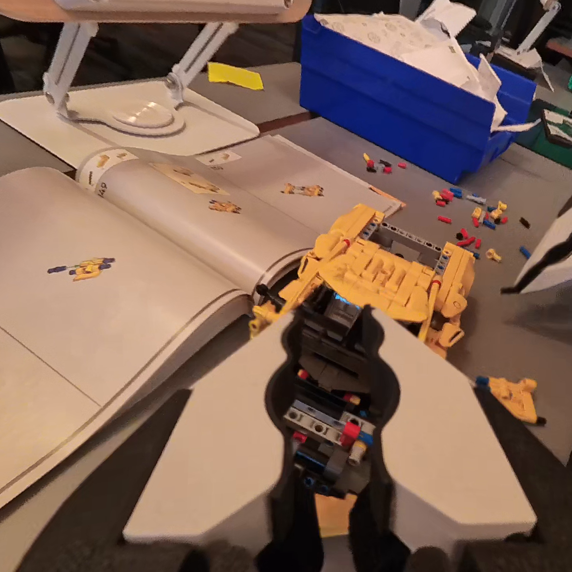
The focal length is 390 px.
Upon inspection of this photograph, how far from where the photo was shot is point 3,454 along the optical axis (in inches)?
7.55

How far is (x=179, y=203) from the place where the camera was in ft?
1.055

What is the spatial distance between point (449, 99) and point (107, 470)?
1.703 ft

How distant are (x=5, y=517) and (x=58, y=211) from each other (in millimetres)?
192

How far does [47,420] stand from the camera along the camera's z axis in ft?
0.673

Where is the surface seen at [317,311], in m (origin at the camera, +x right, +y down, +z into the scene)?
(0.024, 0.020, 0.260)

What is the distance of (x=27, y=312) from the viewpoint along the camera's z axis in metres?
0.246

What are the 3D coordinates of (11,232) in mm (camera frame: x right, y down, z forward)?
(-169, -29, 282)

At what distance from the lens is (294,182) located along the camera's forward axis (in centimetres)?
44.3

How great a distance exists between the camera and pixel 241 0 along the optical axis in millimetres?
374

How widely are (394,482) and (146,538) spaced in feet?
0.141

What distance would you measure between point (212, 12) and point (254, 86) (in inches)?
10.88

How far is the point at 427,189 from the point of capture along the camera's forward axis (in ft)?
1.611

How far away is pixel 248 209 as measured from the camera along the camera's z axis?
0.353 meters

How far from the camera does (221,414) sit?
0.086 metres

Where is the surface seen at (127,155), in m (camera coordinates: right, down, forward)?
(-0.125, -0.101, 0.364)
